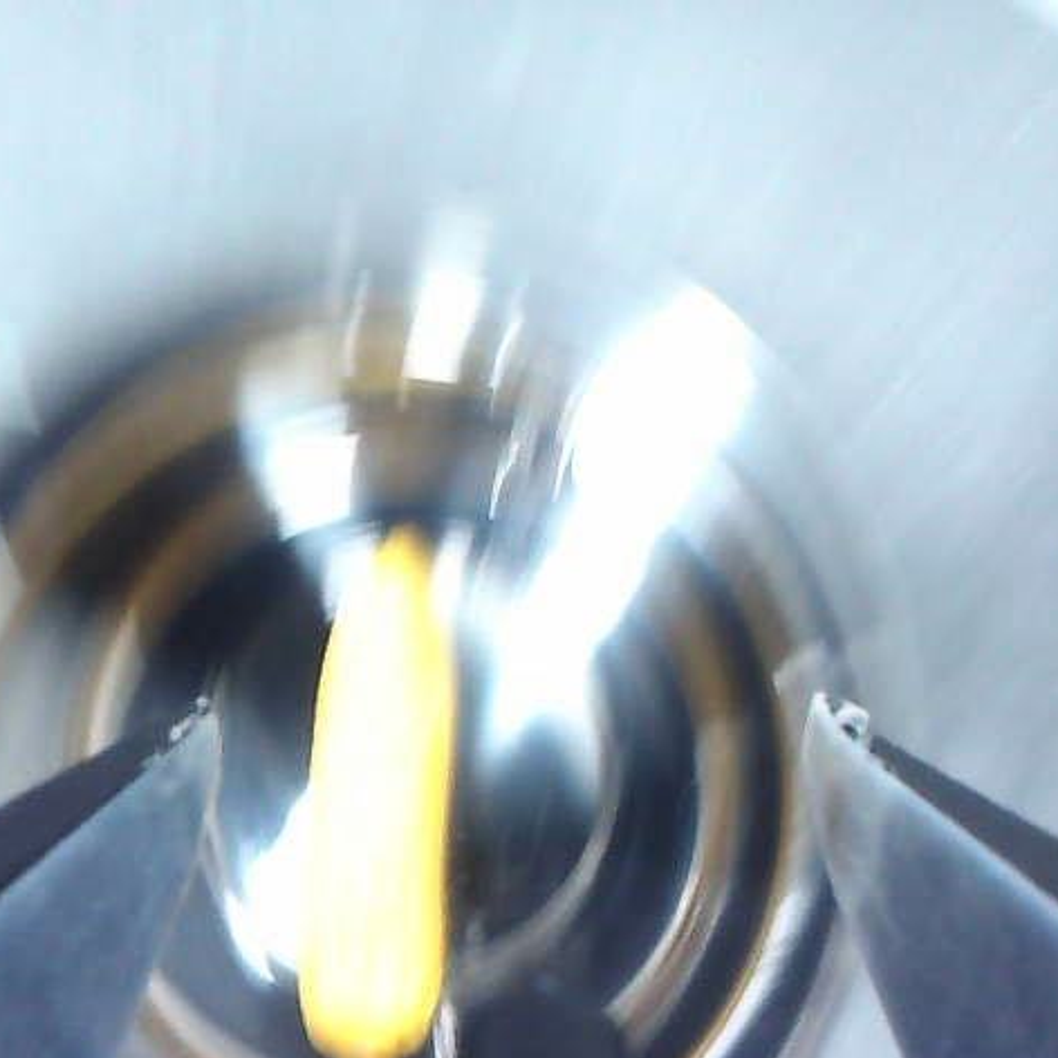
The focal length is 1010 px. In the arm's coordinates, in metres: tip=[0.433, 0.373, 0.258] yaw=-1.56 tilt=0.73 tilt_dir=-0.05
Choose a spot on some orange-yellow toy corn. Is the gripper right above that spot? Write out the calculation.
Orange-yellow toy corn: at (370, 819)
Going straight down, the gripper lands at: (490, 835)
Error right in the picture ≈ -0.033 m
Error up in the picture ≈ 0.001 m
Picture right, in the arm's axes = (cos(yaw), sin(yaw)) = (cos(-1.56), sin(-1.56)) = (0.011, -1.000)
Picture up, in the arm's axes = (-sin(yaw), cos(yaw)) = (1.000, 0.011)
Move = error right × picture right + error up × picture up = -0.033 × (0.011, -1.000) + 0.001 × (1.000, 0.011) = (0.001, 0.033) m
Target = tip + move = (0.433, 0.373) + (0.001, 0.033) = (0.434, 0.406) m
Distance to move = √(0.001² + 0.033²) = 0.033 m
Lined up (within 0.02 m)? 0.033 ≥ 0.02, so no
